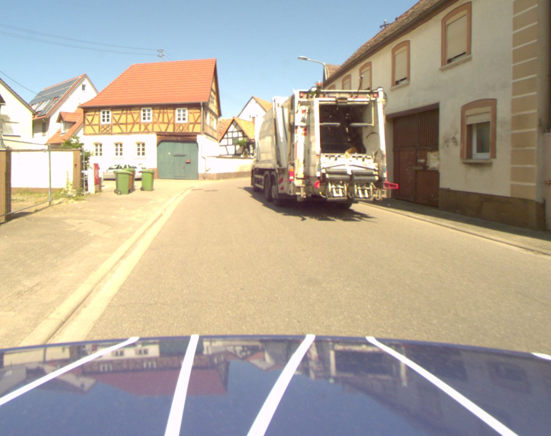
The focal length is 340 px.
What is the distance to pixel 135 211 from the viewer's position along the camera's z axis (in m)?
10.6

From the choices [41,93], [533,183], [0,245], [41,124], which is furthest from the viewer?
[41,93]

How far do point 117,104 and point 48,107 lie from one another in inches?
641

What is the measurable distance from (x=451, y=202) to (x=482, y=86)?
3.26m

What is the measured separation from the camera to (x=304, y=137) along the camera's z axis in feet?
26.4

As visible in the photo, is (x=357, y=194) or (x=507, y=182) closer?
(x=357, y=194)

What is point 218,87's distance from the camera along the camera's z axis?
1239 inches

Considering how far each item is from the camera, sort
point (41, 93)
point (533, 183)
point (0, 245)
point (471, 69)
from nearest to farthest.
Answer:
1. point (0, 245)
2. point (533, 183)
3. point (471, 69)
4. point (41, 93)

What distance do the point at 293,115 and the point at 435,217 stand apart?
5.22 meters

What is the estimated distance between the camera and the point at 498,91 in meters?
9.34

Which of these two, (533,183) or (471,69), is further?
(471,69)

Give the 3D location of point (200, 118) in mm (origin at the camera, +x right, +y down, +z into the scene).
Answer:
(-6272, -8100, 26946)

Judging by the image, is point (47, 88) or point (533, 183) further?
point (47, 88)

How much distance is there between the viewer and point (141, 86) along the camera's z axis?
2776 centimetres

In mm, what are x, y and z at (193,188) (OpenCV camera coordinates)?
(-5151, -1746, 20424)

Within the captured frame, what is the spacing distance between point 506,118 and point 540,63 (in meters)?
1.30

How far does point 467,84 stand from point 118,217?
407 inches

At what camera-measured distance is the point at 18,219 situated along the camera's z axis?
26.4ft

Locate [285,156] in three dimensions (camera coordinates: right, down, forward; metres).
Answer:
(0.17, -1.78, 10.19)

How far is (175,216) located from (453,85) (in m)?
8.83

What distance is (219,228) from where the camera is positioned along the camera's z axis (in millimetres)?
8487

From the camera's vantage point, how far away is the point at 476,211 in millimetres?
10393

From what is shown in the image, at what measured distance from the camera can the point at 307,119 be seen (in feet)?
27.6
